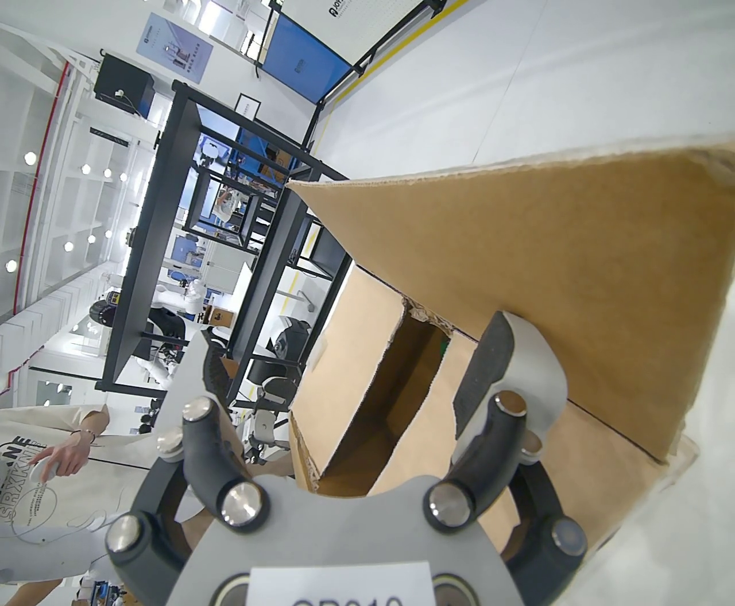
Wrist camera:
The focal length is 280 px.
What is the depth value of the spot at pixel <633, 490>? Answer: 0.108 m.
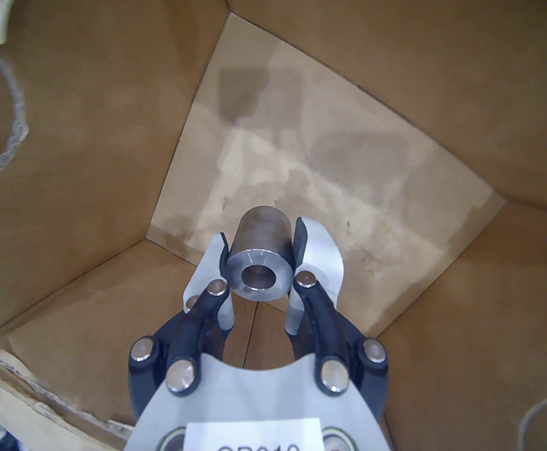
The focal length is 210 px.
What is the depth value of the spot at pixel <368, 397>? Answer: 0.062 m.
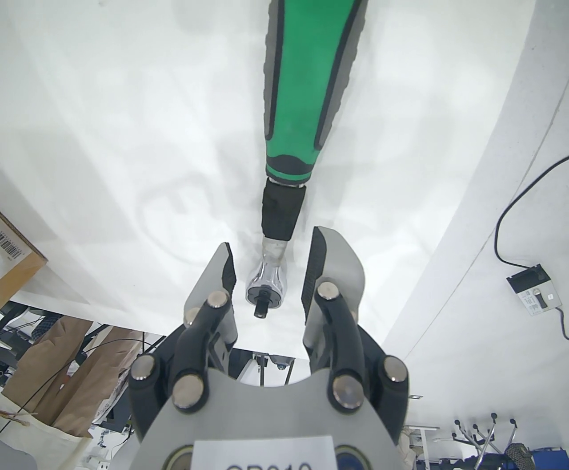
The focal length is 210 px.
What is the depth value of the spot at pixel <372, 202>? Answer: 0.113 m.
